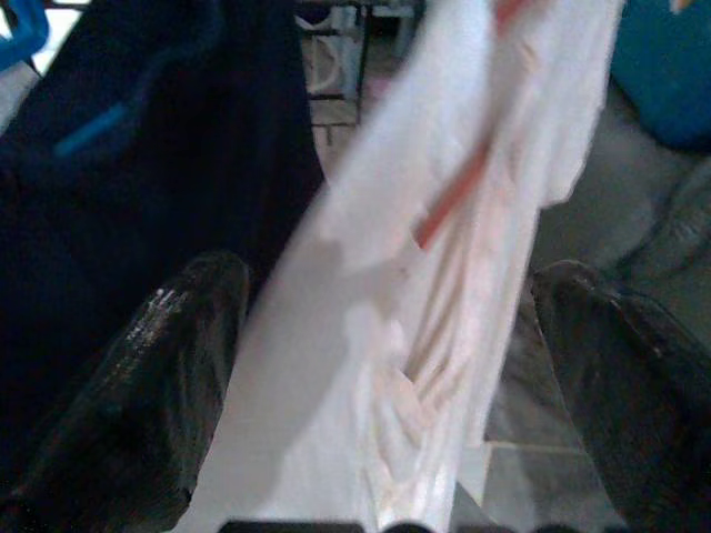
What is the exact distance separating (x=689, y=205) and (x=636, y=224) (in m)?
0.071

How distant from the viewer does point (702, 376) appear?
0.062 metres

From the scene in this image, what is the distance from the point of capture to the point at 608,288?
80 mm

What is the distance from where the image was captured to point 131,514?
0.214ft

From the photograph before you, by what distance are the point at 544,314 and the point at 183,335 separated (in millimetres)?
74

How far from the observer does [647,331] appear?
0.070 m

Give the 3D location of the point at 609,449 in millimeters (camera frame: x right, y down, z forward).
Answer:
(43, 31, 75)

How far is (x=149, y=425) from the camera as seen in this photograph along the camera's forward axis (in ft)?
0.200

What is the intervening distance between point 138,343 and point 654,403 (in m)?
0.076

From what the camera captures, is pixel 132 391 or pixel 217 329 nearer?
pixel 132 391

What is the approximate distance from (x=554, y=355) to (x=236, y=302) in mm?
66

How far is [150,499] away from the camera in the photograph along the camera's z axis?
0.066 metres

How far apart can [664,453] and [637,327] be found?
19 mm

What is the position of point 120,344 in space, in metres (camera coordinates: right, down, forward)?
(-0.034, 0.012, 0.066)

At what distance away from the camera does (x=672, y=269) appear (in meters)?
0.584

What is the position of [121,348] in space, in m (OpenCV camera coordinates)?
(-0.033, 0.012, 0.065)

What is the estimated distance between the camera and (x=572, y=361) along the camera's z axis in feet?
0.284

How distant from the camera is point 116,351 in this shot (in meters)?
0.065

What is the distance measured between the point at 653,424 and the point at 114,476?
0.075m
